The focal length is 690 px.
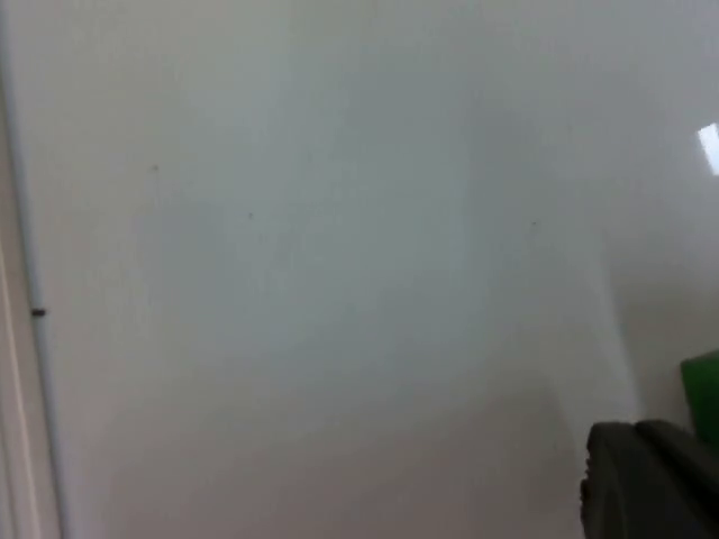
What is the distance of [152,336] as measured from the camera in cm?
12.2

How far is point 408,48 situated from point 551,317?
0.07 meters

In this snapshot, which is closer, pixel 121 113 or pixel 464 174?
pixel 121 113

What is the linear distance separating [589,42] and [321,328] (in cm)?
9.9

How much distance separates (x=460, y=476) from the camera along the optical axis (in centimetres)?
13.7

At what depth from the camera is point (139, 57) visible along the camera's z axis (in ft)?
0.43

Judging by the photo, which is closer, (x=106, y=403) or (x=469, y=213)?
(x=106, y=403)

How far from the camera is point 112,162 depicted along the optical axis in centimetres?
12.5

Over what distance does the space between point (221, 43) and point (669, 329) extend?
0.12 meters

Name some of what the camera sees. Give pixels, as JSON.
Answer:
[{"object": "cube", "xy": [702, 393]}]

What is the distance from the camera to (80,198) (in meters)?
0.12

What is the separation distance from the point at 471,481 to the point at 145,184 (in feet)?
0.28

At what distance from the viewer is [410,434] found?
0.13 metres

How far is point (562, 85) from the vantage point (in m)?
0.16

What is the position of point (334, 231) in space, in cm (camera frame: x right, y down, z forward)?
(-0.6, -1.0, 13.7)

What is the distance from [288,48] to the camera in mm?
141

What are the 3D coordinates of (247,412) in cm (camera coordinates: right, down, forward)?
(-2.1, 2.4, 12.5)

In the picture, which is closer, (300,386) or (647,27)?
(300,386)
